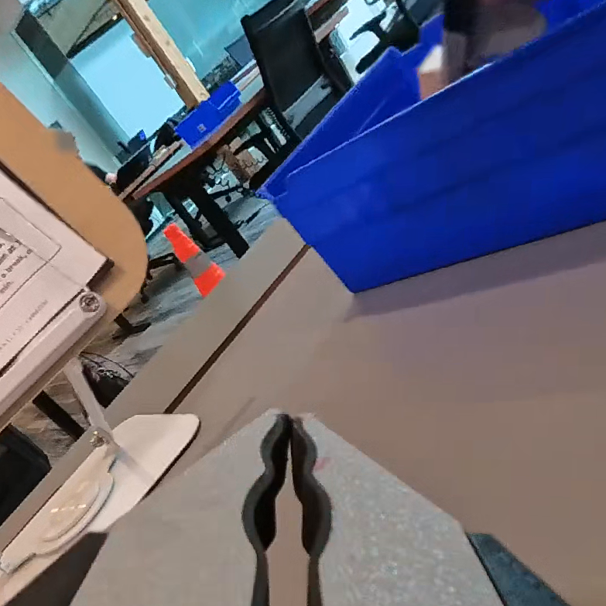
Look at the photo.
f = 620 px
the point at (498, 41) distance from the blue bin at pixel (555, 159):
4.8 inches.
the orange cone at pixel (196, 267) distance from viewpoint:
82.4 inches.
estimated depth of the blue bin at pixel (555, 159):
13.9 inches.
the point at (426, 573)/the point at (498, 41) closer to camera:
The point at (426, 573).
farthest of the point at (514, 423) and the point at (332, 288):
The point at (332, 288).
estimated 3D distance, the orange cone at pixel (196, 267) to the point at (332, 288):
62.8 inches.
